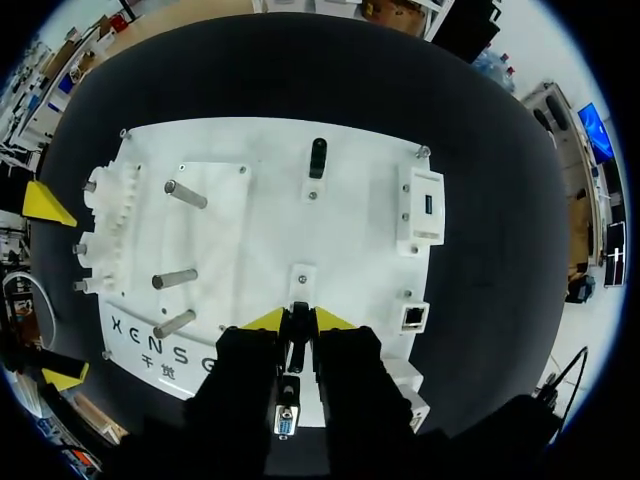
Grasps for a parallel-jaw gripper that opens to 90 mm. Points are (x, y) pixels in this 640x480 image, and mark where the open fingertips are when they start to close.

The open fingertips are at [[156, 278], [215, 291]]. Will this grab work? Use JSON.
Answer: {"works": true}

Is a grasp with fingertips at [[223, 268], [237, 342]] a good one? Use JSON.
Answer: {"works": false, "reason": "slips"}

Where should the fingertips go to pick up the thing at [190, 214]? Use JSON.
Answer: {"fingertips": [[169, 257], [180, 335]]}

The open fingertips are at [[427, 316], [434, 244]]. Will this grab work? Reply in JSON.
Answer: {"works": false, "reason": "slips"}

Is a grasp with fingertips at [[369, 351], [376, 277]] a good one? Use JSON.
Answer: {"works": false, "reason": "misses"}

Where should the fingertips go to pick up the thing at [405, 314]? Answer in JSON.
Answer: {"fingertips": [[377, 313], [429, 313]]}

